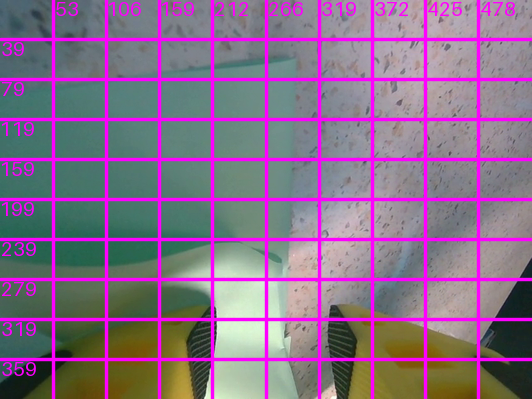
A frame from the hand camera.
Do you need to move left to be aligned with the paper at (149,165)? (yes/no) Yes
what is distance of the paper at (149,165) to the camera Approx. 6.3 cm
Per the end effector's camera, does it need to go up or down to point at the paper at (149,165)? Up
